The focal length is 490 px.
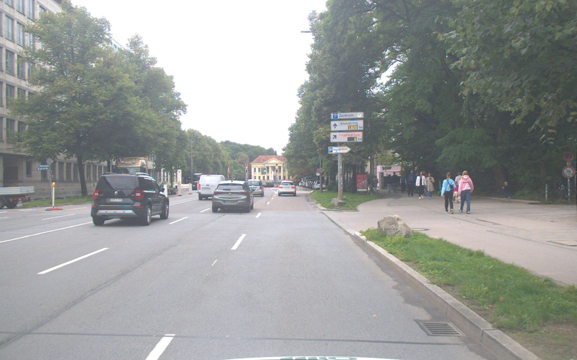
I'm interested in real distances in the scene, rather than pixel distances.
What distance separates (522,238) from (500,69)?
24.8 feet

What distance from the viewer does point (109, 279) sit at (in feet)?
24.6

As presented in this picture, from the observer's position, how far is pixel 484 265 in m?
7.73

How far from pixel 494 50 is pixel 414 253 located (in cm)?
475

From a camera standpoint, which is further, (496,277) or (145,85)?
(145,85)

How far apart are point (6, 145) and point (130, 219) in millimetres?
35873

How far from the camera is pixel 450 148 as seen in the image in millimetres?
29427

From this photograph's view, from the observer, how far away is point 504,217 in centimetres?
1810

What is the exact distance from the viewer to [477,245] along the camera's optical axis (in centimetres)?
1064

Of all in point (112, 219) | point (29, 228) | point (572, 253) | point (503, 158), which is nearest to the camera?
point (572, 253)

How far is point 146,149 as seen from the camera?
49.7 m

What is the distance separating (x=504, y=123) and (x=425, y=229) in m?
15.7

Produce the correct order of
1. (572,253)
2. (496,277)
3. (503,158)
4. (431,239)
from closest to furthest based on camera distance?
(496,277) → (572,253) → (431,239) → (503,158)

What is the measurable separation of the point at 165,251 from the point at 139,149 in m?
41.4

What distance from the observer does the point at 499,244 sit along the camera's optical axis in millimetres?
10710

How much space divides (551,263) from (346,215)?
13.6m

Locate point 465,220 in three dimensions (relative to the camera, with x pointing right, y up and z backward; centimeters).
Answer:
(625, -151, -1754)

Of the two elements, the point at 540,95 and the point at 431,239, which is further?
the point at 431,239

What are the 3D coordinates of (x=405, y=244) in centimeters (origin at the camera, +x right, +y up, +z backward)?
(233, -134, -1008)

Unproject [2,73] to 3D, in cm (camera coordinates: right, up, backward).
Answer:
(-2609, 893, -4359)

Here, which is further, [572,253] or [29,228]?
[29,228]

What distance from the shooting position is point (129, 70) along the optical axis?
150ft

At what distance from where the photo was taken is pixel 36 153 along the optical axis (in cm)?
4023
